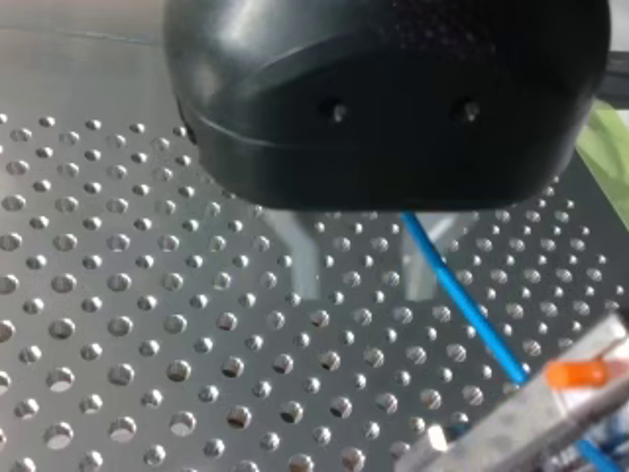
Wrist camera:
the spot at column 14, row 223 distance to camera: 0.242 m.
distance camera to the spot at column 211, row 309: 0.241 m.
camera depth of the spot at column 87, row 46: 0.321 m.
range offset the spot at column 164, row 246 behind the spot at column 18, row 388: 0.054 m.
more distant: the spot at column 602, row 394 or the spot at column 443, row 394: The spot at column 443, row 394.
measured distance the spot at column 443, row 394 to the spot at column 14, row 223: 0.188 m.
